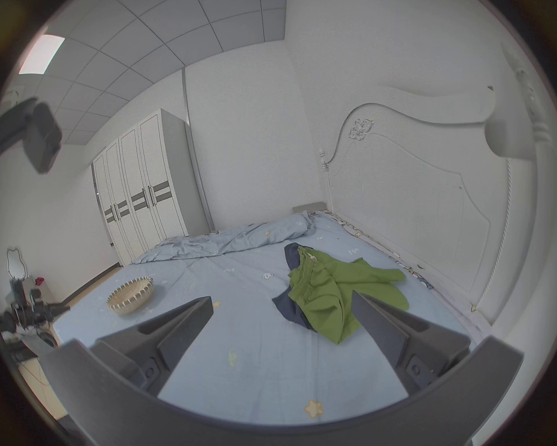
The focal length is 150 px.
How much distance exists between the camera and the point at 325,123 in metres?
0.991

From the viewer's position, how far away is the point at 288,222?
3.477ft

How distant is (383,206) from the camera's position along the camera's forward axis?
0.574 meters

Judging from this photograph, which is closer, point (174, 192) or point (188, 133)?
point (174, 192)

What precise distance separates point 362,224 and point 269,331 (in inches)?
29.28

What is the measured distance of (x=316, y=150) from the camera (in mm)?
1566

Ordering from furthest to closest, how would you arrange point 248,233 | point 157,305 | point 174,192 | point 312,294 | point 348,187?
1. point 174,192
2. point 248,233
3. point 348,187
4. point 157,305
5. point 312,294

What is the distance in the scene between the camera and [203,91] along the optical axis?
1.500 metres

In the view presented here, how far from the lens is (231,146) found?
1.749 meters

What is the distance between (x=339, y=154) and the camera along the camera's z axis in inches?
35.62

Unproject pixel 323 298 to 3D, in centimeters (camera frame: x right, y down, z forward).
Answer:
(10.8, 18.0, 33.0)

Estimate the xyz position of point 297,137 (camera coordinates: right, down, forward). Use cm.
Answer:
(24.1, -107.5, 172.0)

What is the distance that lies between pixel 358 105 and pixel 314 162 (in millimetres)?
1307

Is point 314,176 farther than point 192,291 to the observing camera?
Yes

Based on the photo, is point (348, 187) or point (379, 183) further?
point (348, 187)

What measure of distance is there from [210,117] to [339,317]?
232.6 cm

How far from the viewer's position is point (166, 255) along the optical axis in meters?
1.009

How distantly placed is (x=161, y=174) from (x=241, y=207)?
3.415 feet

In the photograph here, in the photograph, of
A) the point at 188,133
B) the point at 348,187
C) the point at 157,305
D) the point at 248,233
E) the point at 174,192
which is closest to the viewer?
the point at 157,305

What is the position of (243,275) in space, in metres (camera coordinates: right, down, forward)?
(-0.156, 0.239, 0.654)

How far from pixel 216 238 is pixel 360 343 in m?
1.076

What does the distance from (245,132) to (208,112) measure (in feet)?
1.989

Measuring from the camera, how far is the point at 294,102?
158.0 cm
